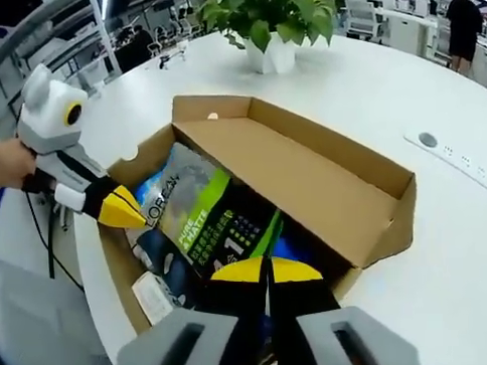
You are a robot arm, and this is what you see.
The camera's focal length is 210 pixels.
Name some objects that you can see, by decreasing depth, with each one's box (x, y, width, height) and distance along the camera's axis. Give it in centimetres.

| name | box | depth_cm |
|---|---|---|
| white office chair | [178, 18, 14, 20] | 465.3 |
| white office chair | [346, 0, 36, 41] | 226.0 |
| open cardboard box | [100, 96, 317, 237] | 20.0 |
| small white box | [132, 271, 43, 55] | 14.3 |

